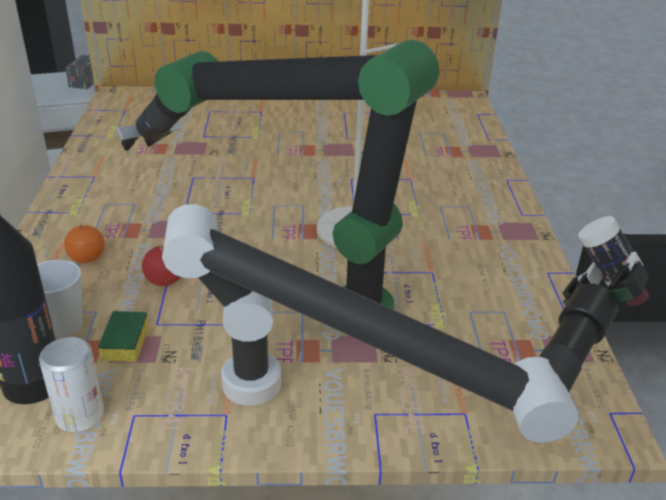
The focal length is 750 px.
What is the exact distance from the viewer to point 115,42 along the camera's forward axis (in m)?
1.96

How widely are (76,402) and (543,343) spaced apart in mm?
715

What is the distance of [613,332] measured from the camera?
2.23m

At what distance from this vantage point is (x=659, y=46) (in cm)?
430.8

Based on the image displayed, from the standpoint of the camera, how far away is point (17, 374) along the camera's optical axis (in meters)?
1.04

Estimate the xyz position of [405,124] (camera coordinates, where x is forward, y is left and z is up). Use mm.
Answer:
(1024, -99, 170)

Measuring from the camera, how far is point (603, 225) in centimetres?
103.0

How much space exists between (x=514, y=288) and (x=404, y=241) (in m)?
0.23

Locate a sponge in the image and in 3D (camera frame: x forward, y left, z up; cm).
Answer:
[123,336], at (115.8, 32.2, -13.2)

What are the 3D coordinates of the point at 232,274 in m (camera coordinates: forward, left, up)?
(0.930, 0.124, -0.030)

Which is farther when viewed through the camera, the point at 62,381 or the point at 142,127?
the point at 142,127

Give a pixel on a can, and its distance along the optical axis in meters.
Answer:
(72, 383), 0.985 meters

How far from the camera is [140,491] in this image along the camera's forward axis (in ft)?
5.67

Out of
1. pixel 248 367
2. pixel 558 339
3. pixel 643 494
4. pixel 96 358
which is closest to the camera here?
pixel 558 339

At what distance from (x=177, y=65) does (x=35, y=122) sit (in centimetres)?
104.3

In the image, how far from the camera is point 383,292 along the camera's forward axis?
49.48 inches

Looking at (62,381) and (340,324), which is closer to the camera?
(340,324)

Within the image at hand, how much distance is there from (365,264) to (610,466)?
44.7 centimetres

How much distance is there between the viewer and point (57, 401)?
1.00 meters
